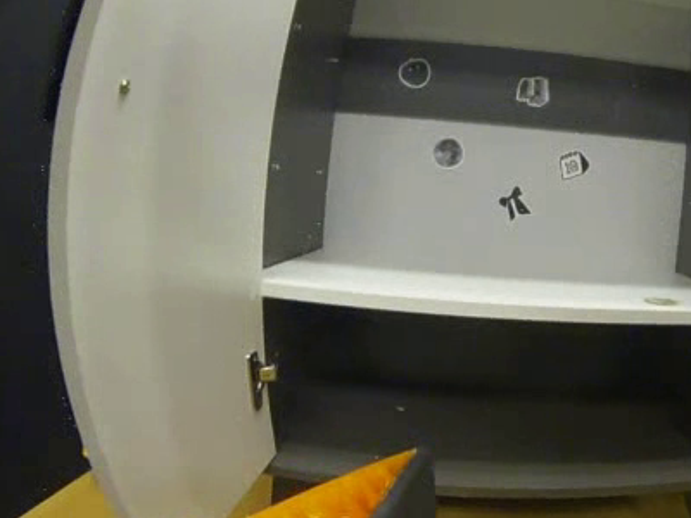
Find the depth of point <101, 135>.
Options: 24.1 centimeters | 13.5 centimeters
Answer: 24.1 centimeters
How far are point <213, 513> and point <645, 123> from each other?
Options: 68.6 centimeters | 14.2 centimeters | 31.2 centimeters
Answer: 68.6 centimeters
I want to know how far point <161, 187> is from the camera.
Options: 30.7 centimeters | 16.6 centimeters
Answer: 30.7 centimeters
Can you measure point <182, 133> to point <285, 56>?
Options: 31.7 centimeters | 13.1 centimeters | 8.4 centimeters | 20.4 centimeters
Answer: 20.4 centimeters
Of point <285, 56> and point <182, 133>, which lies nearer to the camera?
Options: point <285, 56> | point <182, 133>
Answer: point <182, 133>
